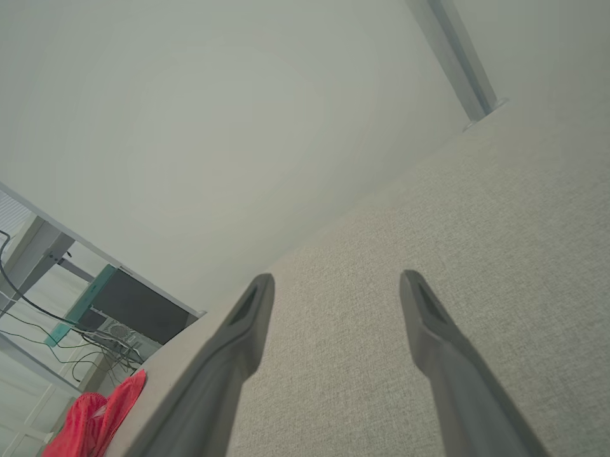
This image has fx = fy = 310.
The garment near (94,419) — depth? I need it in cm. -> 51.3 centimetres
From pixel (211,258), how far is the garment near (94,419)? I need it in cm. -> 44.9 centimetres
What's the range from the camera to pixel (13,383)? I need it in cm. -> 157.2 centimetres
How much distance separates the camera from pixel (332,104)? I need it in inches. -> 25.3 inches
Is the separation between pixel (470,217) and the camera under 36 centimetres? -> yes
